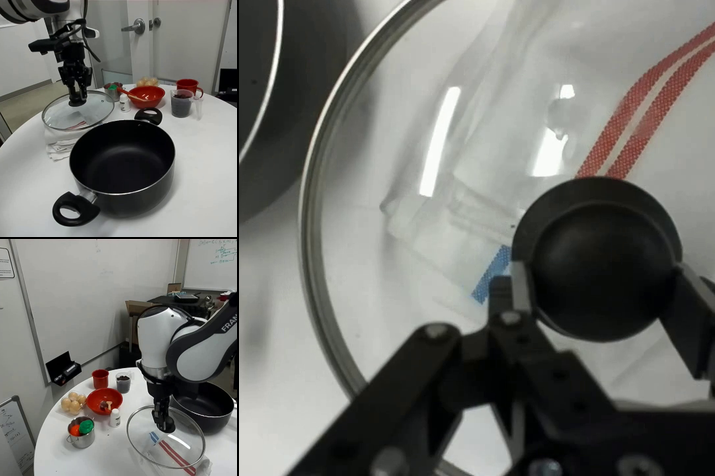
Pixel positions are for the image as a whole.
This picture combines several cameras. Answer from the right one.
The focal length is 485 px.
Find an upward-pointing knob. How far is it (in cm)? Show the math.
Position in the image: (605, 258)
Endpoints: (565, 182), (636, 333)
Size in the image = √((636 − 565)² + (333 − 182)²) = 167 px
True size ≈ 5.7 cm
Distance = focal length × true size ÷ size in the image = 485 × 5.7 ÷ 167 = 16.6 cm
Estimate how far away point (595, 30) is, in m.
0.238
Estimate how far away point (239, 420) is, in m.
0.346
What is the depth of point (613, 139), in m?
0.265
